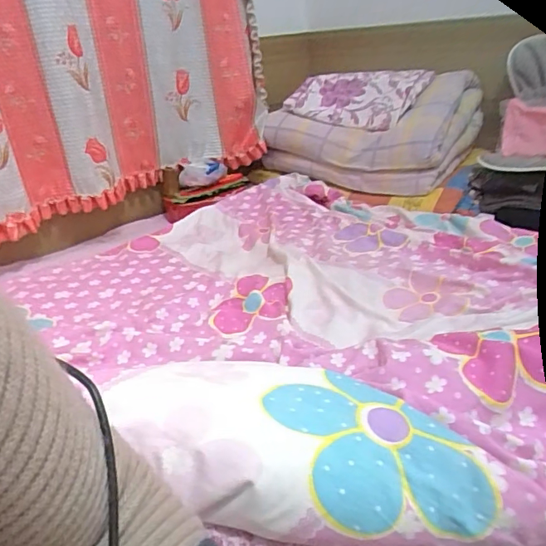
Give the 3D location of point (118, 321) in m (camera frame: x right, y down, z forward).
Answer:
(-0.291, 0.091, 0.941)

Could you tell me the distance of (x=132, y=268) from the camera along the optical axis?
3.940 ft

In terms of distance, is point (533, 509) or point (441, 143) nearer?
point (533, 509)

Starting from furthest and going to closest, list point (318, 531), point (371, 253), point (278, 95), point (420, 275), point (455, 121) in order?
point (278, 95)
point (455, 121)
point (371, 253)
point (420, 275)
point (318, 531)

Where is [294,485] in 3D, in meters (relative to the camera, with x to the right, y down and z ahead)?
(0.018, 0.179, 0.423)

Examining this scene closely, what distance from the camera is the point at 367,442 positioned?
45.8cm

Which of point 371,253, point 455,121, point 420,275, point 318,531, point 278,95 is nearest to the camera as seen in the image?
point 318,531

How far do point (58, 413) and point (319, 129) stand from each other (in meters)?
1.464

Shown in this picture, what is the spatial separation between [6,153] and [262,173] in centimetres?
83.6

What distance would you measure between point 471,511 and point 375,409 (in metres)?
0.117

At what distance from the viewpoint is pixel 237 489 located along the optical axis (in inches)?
16.51

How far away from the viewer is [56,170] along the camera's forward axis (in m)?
1.349

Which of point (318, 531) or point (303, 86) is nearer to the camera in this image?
point (318, 531)

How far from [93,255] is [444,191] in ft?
3.161

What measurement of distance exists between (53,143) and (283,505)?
1205 millimetres

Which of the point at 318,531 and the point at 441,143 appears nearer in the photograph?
the point at 318,531

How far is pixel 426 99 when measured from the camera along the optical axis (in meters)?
1.454

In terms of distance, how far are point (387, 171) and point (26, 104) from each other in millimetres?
967

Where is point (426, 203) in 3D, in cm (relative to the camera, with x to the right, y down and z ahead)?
(43.2, -19.5, 141.1)

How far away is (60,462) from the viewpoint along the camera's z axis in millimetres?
224

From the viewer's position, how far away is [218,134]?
5.483ft

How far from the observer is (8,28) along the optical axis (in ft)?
3.909

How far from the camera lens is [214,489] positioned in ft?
1.378
